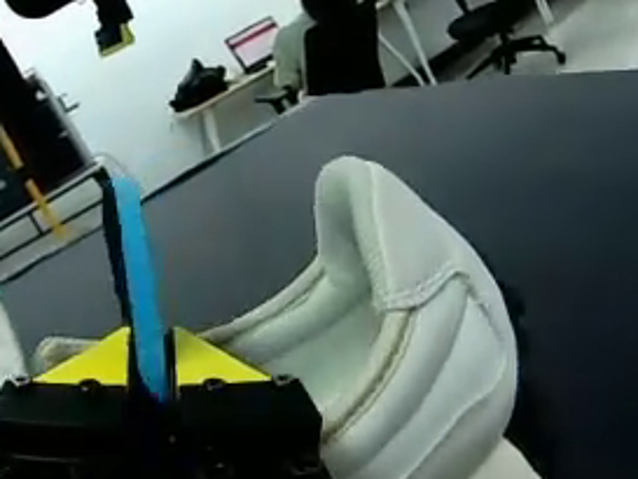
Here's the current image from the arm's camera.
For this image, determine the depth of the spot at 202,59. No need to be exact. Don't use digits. Two hundred ninety-three centimetres
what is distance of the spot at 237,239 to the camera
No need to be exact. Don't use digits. Forty-eight centimetres
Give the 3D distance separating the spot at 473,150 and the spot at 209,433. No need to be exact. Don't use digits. Thirty-seven centimetres
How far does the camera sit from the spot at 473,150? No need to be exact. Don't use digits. Forty centimetres
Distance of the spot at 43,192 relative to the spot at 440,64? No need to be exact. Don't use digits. Two hundred ninety-nine centimetres
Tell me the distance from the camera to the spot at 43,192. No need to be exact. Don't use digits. Two hundred twenty centimetres
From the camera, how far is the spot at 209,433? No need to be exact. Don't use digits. Eight centimetres
